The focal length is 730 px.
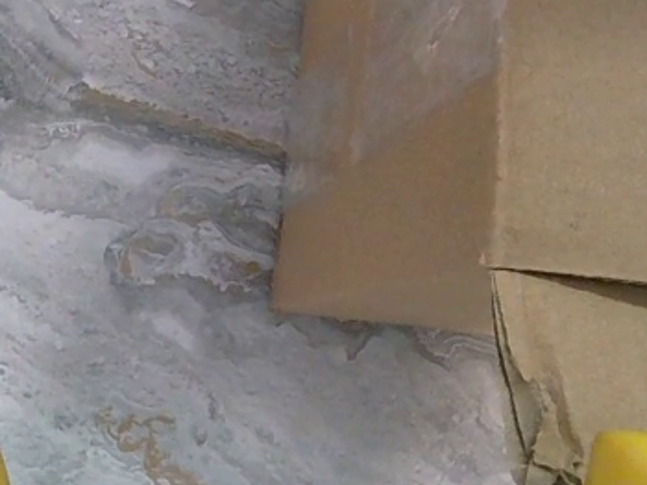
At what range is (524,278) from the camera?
0.115m

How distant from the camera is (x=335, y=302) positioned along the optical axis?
21.1 cm

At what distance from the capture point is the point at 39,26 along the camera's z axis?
26.1 centimetres

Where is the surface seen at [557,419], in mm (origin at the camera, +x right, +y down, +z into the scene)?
(33, 25, 106)

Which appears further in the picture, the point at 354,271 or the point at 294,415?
the point at 294,415

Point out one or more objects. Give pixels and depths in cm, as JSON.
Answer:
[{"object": "express box", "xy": [607, 36], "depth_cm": 12.1}]

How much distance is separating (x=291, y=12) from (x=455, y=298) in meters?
0.172

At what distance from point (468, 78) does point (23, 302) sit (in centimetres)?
18.3

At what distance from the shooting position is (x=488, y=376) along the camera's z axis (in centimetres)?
29.7

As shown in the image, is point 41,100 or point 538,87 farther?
point 41,100

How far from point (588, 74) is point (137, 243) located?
18.4 cm

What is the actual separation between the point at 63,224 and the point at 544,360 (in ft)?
0.640

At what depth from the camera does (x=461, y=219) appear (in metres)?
0.130

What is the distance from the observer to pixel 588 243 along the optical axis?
4.54 inches

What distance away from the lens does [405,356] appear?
0.944 feet

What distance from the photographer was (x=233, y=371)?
0.268 meters

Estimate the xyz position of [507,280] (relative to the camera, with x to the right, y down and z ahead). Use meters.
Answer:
(0.028, 0.006, 0.115)
